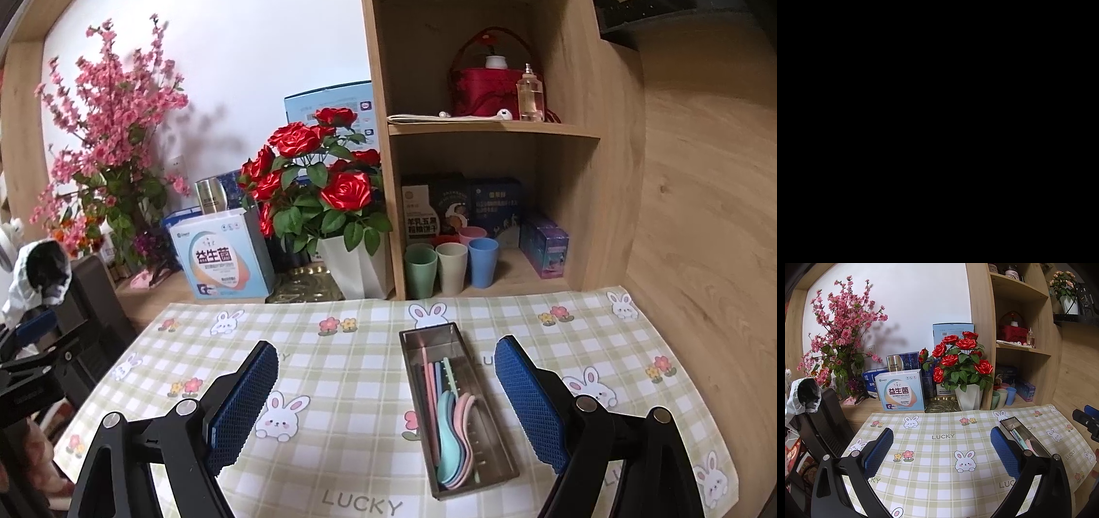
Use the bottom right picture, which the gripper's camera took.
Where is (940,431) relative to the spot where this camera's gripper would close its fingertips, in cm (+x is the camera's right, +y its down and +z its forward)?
(-0.4, 13.2, 37.8)

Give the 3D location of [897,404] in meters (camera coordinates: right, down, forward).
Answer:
(-0.263, 0.064, 0.699)

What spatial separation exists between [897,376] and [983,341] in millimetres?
499

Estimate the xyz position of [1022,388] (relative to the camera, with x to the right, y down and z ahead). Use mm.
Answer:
(602, -35, 742)

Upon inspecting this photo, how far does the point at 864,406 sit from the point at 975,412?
0.785 metres

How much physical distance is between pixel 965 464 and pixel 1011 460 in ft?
1.111

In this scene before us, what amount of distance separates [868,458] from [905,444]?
1.380ft

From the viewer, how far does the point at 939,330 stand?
70.6 centimetres

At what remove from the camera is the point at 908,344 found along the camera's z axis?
821mm

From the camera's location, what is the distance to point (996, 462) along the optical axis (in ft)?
1.096

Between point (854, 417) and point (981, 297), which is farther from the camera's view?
point (854, 417)

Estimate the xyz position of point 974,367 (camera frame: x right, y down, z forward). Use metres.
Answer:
(0.137, -0.107, 0.479)

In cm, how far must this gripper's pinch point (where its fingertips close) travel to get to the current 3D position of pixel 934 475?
29.1

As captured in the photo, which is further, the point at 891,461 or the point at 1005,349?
the point at 1005,349

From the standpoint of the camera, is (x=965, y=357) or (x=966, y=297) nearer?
(x=965, y=357)

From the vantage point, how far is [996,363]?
775 millimetres

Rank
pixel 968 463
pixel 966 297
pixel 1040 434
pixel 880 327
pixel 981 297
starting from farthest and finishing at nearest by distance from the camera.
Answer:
pixel 880 327, pixel 966 297, pixel 981 297, pixel 1040 434, pixel 968 463

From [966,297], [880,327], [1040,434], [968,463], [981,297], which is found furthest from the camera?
[880,327]

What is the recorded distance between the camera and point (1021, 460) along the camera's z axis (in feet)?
0.197

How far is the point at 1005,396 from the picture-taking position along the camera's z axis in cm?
64.2

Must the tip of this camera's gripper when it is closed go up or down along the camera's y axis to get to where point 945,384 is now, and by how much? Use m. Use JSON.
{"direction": "up", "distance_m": 0.076}

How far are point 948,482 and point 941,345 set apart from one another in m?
0.512

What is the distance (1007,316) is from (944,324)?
0.455 m

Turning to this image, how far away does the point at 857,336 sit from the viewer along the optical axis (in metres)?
0.750

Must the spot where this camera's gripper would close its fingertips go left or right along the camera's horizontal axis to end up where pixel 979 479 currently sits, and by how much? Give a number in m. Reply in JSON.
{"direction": "right", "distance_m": 0.118}

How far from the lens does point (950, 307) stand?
0.691 m

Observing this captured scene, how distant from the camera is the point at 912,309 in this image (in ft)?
2.300
